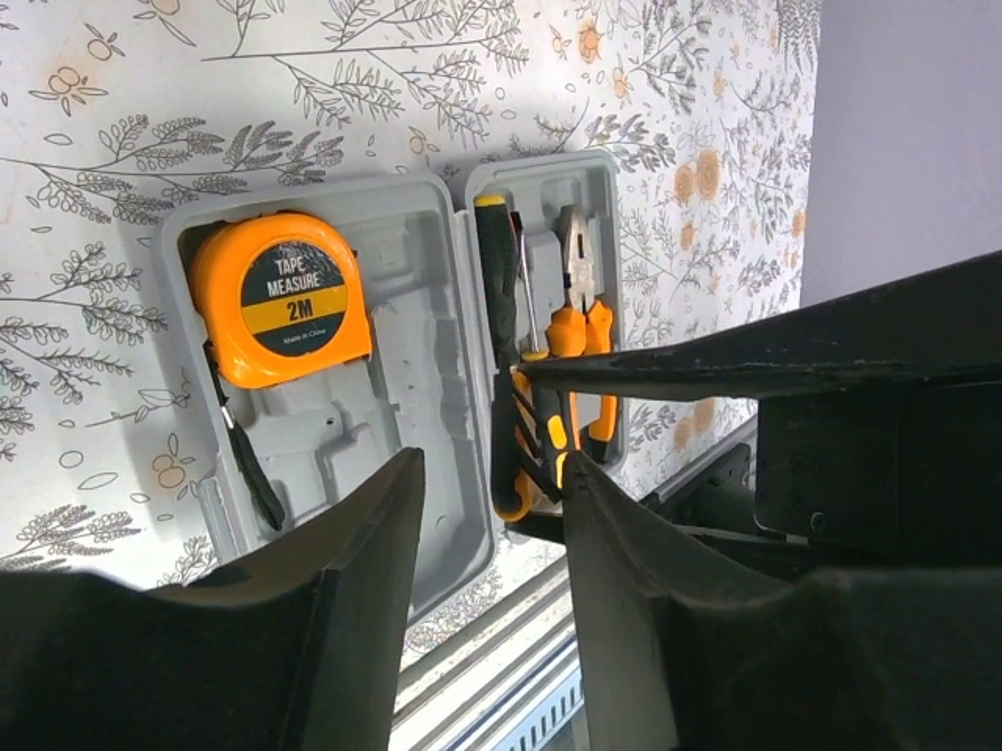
Quick check: width of the tape measure located at (276, 280)? Measure in m. -> 0.058m
Need to know the nearer one: the tool case located at (324, 429) or the tape measure located at (276, 280). -> the tape measure
